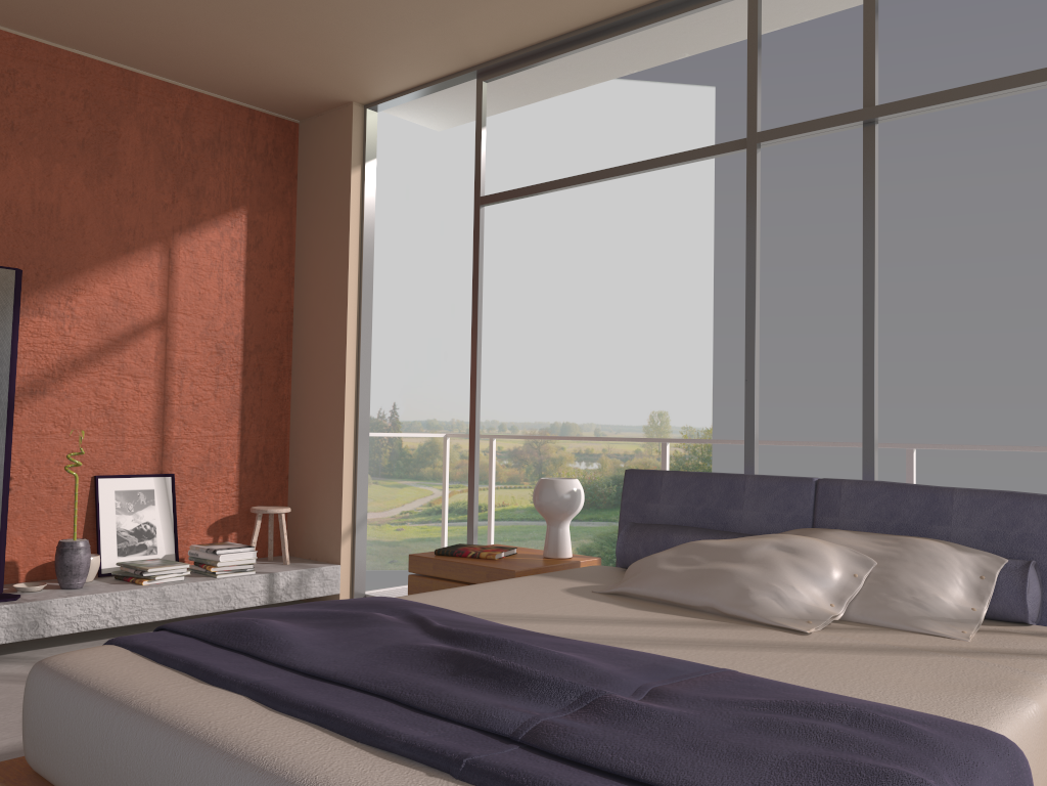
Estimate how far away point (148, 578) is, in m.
4.909
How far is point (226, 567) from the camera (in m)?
5.165
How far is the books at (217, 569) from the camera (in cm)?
519.6
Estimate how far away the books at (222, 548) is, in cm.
520.1
